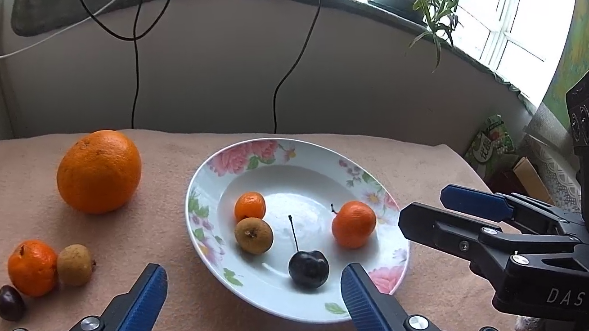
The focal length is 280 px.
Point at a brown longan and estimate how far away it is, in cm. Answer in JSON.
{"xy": [254, 235], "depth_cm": 18.8}
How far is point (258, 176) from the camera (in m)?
0.247
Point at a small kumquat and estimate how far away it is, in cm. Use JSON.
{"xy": [251, 205], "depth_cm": 20.8}
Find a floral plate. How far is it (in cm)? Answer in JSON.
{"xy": [349, 183], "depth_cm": 25.2}
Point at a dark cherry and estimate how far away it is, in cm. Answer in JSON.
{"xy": [307, 268], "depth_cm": 17.3}
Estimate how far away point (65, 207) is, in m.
0.200
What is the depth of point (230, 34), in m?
0.356
